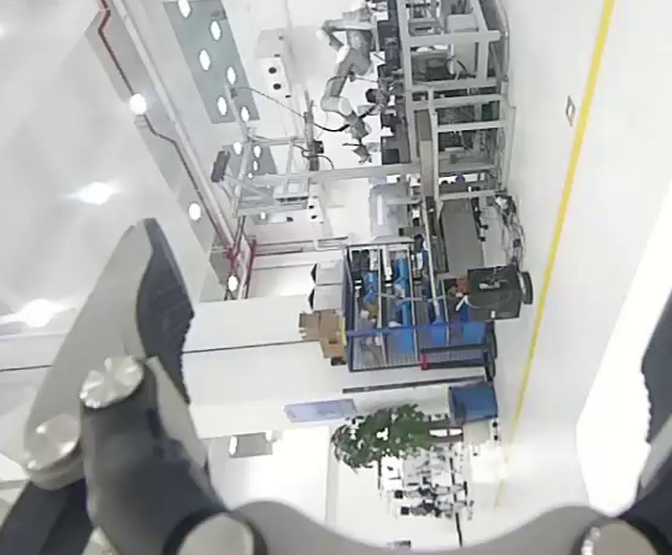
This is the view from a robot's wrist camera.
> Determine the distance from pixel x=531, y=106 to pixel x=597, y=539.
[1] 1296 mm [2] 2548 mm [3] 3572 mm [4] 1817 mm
3
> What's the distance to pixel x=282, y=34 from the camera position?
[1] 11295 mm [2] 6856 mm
2
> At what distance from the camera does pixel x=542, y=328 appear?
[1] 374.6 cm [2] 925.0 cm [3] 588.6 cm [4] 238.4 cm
1
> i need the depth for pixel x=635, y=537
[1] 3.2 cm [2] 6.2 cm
2
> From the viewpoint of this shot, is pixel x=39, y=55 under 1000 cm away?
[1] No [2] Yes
2
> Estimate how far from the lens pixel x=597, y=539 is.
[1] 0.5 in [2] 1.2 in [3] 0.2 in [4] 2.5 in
4
